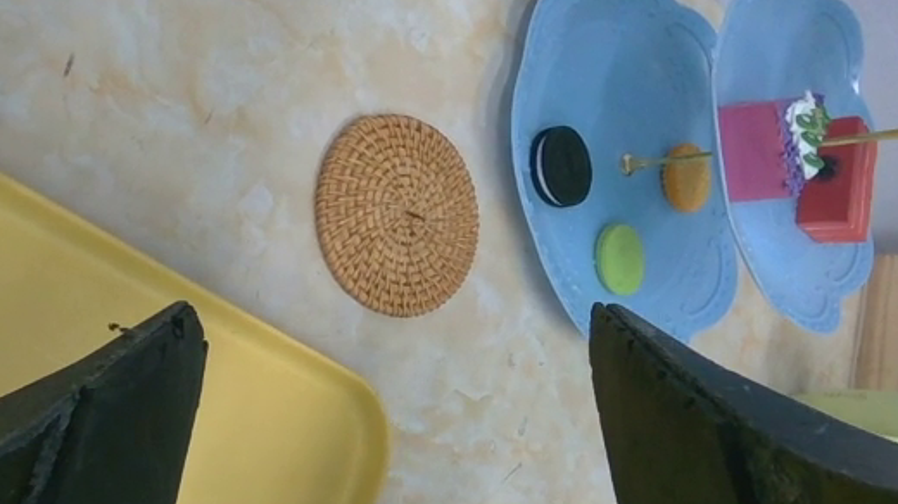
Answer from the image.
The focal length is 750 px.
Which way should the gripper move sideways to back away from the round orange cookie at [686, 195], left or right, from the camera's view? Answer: left
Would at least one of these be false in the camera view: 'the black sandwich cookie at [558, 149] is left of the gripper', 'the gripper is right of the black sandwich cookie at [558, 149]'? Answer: yes
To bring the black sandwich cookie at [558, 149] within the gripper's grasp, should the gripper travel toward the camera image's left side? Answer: no
